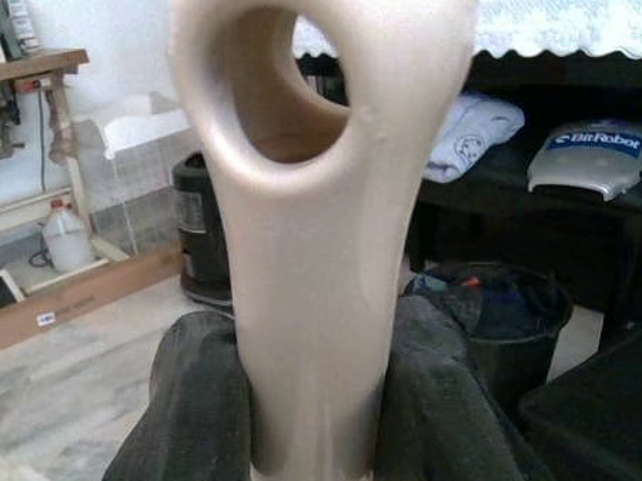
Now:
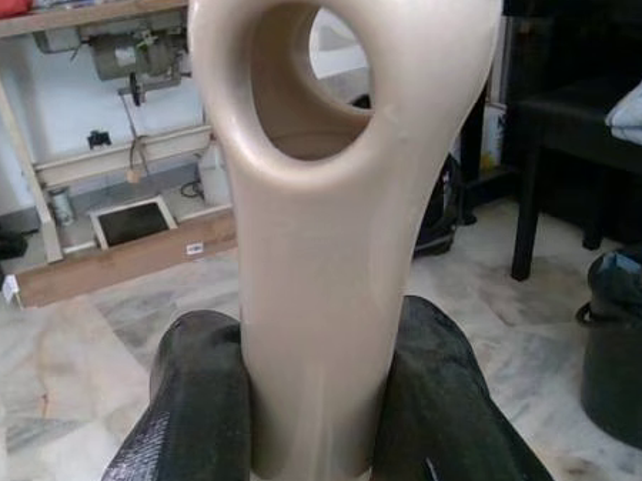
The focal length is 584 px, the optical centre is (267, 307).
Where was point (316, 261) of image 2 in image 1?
moved
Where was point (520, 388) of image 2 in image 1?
hidden
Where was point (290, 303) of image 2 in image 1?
moved
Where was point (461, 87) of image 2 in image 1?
on the gripper
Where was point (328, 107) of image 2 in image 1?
on the gripper
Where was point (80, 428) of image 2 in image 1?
out of view
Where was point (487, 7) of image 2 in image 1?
on the gripper
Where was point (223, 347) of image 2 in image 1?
on the gripper
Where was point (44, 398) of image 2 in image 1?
out of view
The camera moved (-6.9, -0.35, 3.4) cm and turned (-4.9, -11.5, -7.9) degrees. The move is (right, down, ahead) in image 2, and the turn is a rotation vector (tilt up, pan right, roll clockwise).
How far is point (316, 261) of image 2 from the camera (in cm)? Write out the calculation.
Same point in image 1: it moved, so can't triangulate
Depth by eye ≈ 6.6 cm
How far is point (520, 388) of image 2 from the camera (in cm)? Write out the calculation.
Same point in image 1: hidden, so can't triangulate
Depth by eye ≈ 116.9 cm
